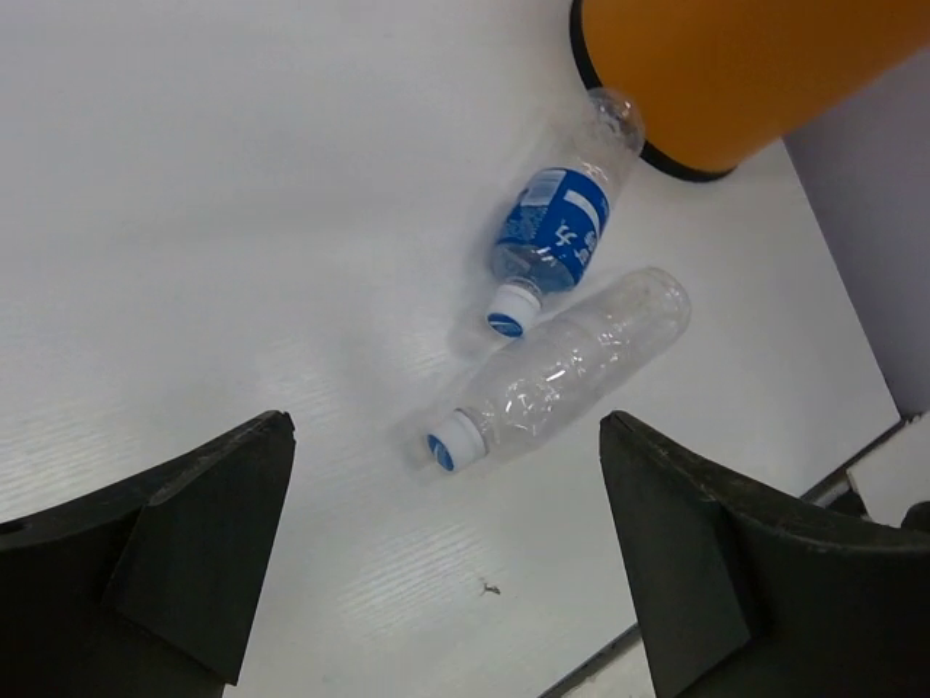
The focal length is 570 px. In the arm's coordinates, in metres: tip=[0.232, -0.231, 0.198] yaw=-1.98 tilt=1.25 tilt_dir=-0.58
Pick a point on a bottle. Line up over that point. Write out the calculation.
Bottle: at (538, 384)
Where the gripper would land: (301, 483)
Gap right in the image ~ 0.120 m
Gap up in the image ~ 0.057 m
Image right, in the arm's axes = (cos(yaw), sin(yaw)) = (cos(-1.98), sin(-1.98)) = (-0.398, -0.917)
Image up, in the arm's axes = (-sin(yaw), cos(yaw)) = (0.917, -0.398)
Move = gap right * image right + gap up * image up = 0.120 * (-0.398, -0.917) + 0.057 * (0.917, -0.398) = (0.005, -0.133) m
Target = tip + move = (0.232, -0.231) + (0.005, -0.133) = (0.237, -0.364) m
Length of the move = sqrt(0.005**2 + (-0.133)**2) = 0.133 m
Lined up before moving (within 0.02 m)? 0.133 >= 0.02, so no
